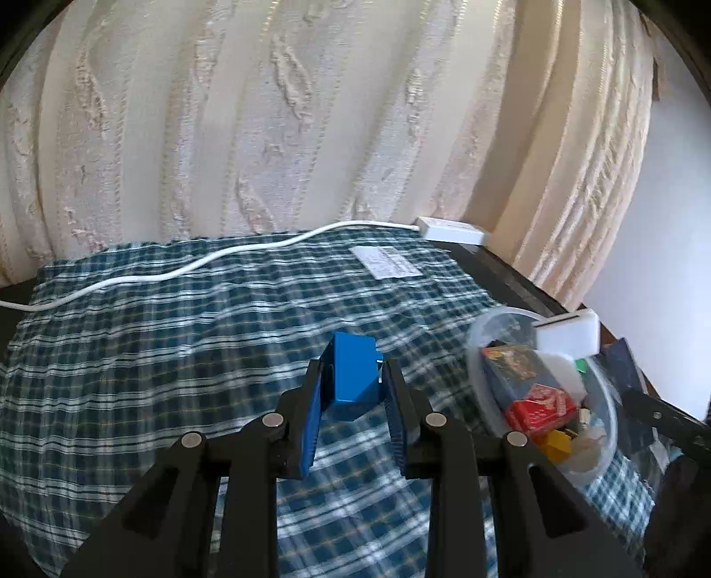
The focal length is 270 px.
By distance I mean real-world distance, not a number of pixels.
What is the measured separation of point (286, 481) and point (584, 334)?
0.32 meters

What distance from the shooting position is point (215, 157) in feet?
0.87

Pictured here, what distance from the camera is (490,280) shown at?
41.1 cm

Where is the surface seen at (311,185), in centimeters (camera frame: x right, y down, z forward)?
(-5.3, -15.1, 34.6)

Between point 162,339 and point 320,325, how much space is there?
149mm

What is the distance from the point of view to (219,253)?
297 mm

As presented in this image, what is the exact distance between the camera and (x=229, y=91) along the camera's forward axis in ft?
0.72

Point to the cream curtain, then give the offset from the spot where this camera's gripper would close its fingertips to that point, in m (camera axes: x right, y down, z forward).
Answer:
[311, 111], offset (-0.046, -0.256, 0.139)

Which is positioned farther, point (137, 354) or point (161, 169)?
point (161, 169)

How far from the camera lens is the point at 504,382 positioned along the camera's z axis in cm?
17.9

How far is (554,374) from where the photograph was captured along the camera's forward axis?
20.3cm

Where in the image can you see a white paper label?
(387, 262)

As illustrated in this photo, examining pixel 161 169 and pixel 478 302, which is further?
pixel 478 302

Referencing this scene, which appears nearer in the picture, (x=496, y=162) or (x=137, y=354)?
(x=137, y=354)

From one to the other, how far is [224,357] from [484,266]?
0.44 meters

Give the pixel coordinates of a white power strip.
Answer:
(451, 229)

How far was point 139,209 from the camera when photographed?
0.25 meters

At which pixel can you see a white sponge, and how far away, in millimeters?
(567, 336), 227 millimeters

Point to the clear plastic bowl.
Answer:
(611, 418)

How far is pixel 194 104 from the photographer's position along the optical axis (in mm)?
186

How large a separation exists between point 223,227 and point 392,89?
288 millimetres

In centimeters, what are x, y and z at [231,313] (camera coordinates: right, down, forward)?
(-11.2, 1.5, 24.0)

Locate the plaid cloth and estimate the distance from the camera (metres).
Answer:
(178, 338), 0.202 metres
